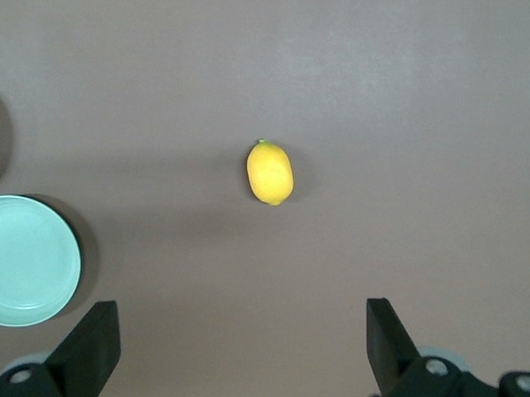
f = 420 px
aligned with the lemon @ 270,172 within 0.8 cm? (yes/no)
no

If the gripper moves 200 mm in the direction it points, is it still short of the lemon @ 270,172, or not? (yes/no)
yes

